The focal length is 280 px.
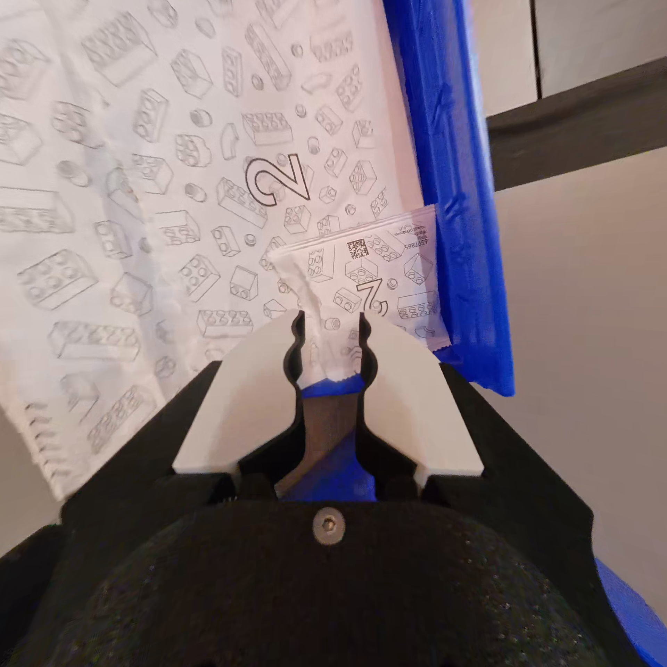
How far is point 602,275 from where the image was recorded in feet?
0.624

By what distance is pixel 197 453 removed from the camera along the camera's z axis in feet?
0.212

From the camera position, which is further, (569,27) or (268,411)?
(569,27)

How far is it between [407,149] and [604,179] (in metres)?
0.128

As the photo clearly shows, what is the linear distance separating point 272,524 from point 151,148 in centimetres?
16.3

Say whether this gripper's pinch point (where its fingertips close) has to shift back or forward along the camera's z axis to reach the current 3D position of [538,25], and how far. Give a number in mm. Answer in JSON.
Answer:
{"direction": "forward", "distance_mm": 26}

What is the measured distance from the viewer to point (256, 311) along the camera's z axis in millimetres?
171

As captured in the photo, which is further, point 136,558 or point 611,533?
point 611,533

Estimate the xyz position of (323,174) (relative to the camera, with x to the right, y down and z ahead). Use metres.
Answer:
(-0.006, -0.102, 0.179)

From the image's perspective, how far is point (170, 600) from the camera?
4.1 cm

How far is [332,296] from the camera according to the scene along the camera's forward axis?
169 millimetres

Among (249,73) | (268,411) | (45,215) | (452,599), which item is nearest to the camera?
(452,599)

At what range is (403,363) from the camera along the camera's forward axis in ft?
0.307

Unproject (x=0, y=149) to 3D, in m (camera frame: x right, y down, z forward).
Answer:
(-0.116, -0.064, 0.098)

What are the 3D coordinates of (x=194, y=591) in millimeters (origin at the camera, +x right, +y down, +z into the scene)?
(-21, 38, 41)

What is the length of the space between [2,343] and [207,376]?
0.276 ft

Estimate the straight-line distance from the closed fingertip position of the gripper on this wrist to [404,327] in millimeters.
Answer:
65

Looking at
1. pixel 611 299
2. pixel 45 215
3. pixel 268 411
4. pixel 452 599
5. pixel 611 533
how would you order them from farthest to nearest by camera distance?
pixel 611 533 → pixel 611 299 → pixel 45 215 → pixel 268 411 → pixel 452 599

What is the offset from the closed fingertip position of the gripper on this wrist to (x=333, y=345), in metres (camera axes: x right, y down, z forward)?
(0.001, 0.017, 0.035)

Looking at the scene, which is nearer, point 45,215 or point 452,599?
point 452,599

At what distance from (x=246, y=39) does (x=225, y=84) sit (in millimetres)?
30

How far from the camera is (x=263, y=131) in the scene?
6.33 inches

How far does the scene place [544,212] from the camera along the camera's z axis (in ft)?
0.624

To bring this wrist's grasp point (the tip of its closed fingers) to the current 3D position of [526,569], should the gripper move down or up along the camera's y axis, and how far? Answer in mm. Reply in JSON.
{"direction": "down", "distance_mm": 47}

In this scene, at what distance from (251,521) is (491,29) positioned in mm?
281

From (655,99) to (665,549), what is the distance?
0.320m

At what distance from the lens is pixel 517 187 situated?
191 mm
